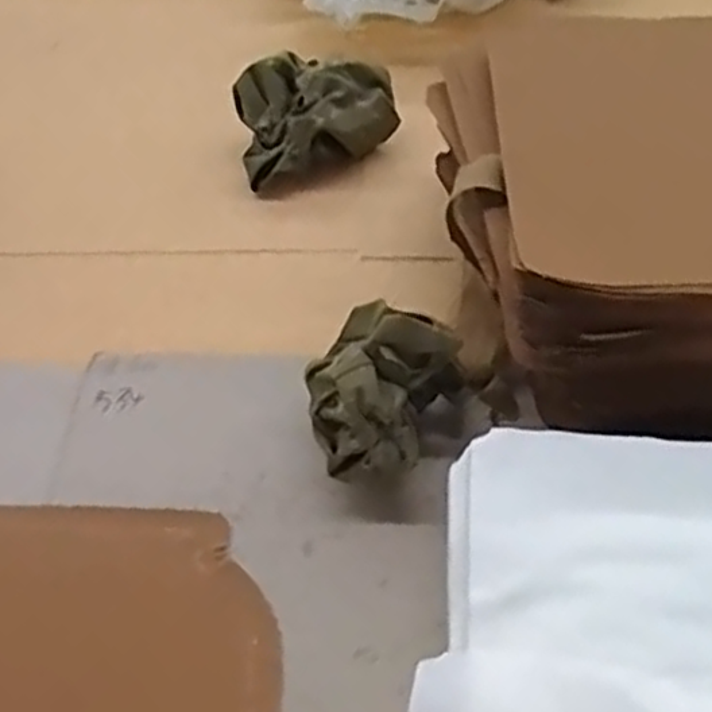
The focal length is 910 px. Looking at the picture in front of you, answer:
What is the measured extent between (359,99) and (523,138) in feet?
0.552

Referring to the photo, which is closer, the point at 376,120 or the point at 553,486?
the point at 553,486

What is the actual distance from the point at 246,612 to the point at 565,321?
199 millimetres

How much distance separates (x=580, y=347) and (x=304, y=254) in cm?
22.6

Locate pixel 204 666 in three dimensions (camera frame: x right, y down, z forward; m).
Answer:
(-0.069, 0.141, 0.418)

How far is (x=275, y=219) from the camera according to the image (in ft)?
1.970

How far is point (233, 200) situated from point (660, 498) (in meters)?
0.350

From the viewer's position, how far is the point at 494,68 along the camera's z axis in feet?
1.741

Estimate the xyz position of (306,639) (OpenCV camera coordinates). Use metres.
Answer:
(-0.022, 0.128, 0.415)

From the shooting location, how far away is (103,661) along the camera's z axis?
16.76 inches

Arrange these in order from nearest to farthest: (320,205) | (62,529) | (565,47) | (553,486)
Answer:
(553,486) < (62,529) < (565,47) < (320,205)

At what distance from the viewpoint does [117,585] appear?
17.08 inches

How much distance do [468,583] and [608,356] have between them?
0.410ft

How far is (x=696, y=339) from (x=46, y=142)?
0.528m

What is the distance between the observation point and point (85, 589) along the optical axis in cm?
43.6

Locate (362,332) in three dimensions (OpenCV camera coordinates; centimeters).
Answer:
(0.3, -1.3, 47.6)

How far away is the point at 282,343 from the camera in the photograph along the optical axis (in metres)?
0.552

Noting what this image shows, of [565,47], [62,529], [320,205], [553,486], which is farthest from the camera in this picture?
[320,205]

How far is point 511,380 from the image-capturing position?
498mm

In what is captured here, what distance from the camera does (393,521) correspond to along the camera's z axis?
452 mm

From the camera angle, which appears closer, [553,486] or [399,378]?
[553,486]

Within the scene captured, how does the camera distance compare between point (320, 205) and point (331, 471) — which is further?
point (320, 205)

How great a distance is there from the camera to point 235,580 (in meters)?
0.433
